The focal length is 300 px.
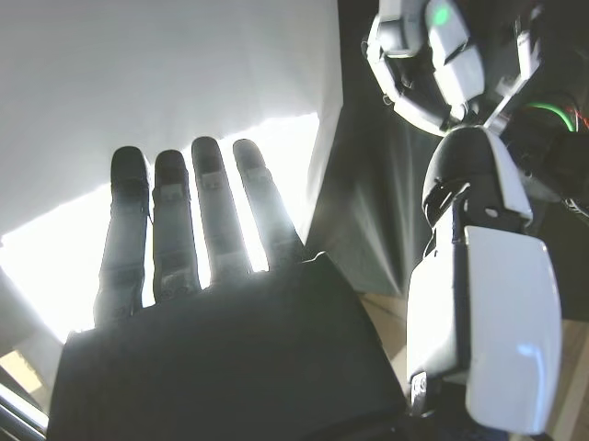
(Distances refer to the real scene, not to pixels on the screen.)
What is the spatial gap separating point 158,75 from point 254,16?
141mm

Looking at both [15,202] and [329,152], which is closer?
[15,202]

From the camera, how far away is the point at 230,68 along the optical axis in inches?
13.50

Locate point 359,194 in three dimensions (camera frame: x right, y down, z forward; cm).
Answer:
(14.6, -9.8, 67.7)

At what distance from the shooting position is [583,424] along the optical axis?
156.9 cm

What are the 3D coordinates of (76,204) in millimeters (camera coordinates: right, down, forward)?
(-225, -33, 292)

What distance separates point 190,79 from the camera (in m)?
0.32

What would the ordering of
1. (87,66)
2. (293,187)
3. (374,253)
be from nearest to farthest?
(87,66) → (293,187) → (374,253)

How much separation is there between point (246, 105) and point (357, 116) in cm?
27.6

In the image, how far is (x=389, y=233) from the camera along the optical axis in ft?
2.44

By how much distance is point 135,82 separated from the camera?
0.929ft

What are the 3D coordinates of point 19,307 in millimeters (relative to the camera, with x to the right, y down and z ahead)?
(-290, 75, 291)

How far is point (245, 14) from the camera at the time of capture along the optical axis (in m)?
0.33

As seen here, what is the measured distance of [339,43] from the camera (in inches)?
17.73

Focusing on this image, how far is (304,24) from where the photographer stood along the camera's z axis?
391 mm

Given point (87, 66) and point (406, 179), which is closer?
point (87, 66)

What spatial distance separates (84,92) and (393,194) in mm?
618

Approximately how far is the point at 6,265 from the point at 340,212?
586 mm

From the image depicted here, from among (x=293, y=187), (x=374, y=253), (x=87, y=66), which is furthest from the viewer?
(x=374, y=253)

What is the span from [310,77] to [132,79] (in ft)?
0.83

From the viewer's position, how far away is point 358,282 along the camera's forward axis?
0.81 m

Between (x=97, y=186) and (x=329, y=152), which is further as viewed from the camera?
(x=329, y=152)

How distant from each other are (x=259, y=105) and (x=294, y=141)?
0.313 ft
